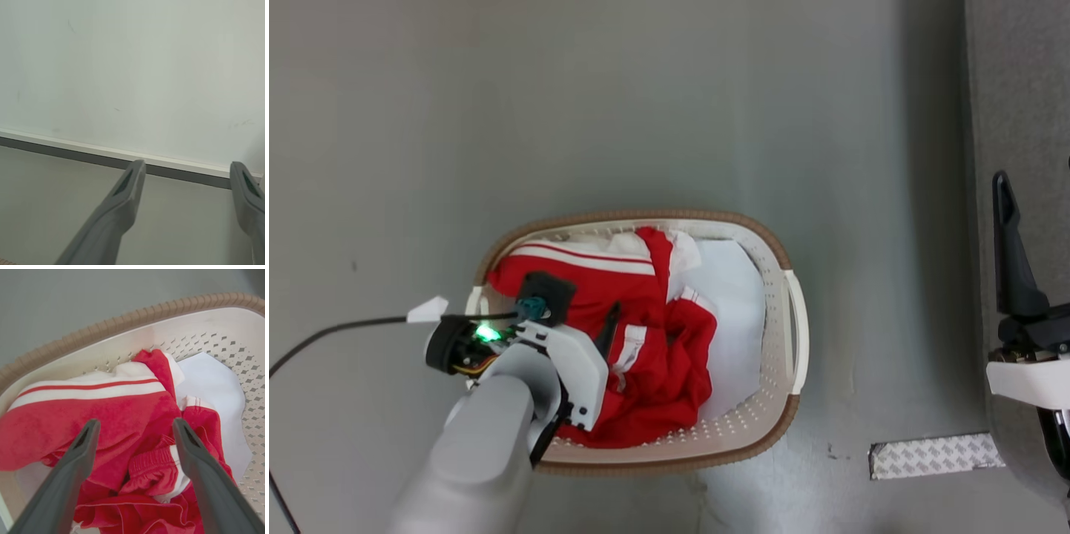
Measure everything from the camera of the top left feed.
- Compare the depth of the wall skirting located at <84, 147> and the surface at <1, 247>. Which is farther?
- the wall skirting located at <84, 147>
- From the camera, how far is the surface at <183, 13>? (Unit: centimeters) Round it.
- 38 centimeters
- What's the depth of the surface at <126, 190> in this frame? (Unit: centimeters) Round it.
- 9 centimeters
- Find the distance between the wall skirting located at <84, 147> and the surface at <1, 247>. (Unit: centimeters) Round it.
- 29 centimeters
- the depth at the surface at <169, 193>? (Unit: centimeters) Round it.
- 56 centimeters
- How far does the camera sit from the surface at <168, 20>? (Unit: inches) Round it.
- 15 inches
